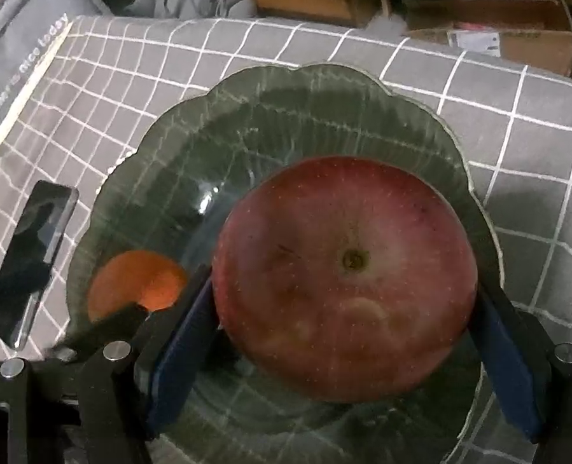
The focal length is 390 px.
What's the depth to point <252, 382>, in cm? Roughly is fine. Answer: Roughly 21 centimeters.
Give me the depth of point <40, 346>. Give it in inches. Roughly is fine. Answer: About 11 inches from the camera.
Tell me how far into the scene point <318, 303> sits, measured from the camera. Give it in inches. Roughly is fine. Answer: Its depth is about 3 inches.
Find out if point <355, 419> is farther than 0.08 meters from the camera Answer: yes
